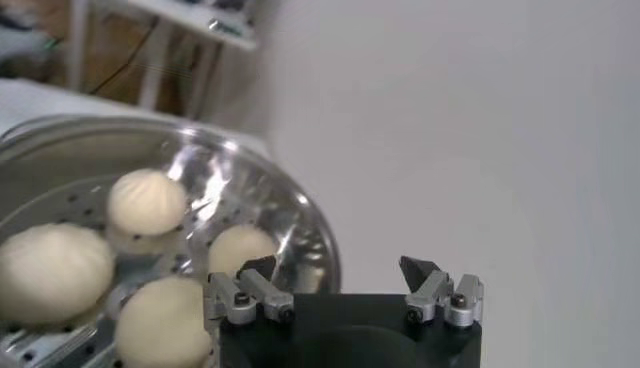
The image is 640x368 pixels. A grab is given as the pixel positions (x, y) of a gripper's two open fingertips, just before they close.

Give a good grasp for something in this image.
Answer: [[99, 197], [191, 215]]

